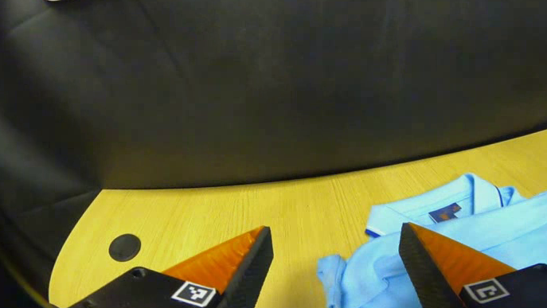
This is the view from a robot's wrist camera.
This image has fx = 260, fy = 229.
In camera coordinates, the light blue shirt located at 510,243 has a depth of 148mm.
The camera's distance to the wooden worktop located at 271,211 comes out to 301mm.
Measured from the camera, the spot at pixel 336,44 is 230mm away.
